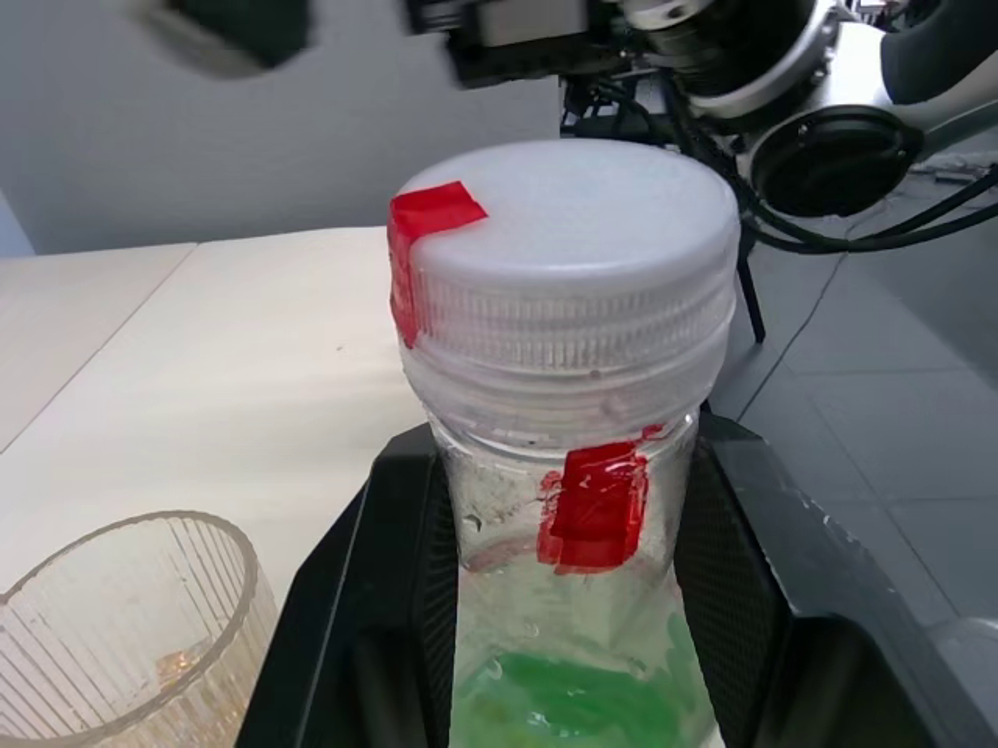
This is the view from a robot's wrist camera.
[request] The white cap at (573, 310) width?
[reply] The white cap at (573, 310): about 33 mm.
